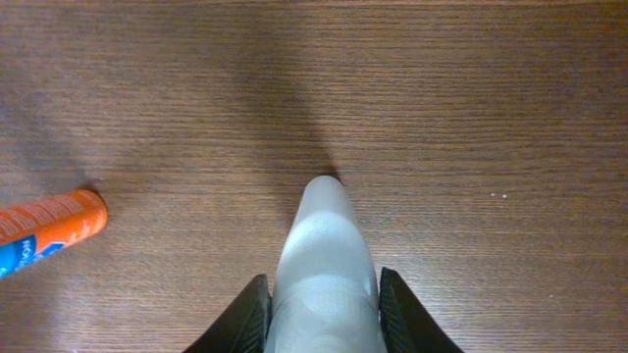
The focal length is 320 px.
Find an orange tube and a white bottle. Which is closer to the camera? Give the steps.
Orange tube: pixel (44, 225), depth ≈ 14.4 cm
White bottle: pixel (326, 322), depth ≈ 7.5 cm
Depths: 7.5 < 14.4
Answer: white bottle
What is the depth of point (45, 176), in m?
0.18
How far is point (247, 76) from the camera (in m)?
0.17
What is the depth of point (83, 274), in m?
0.19
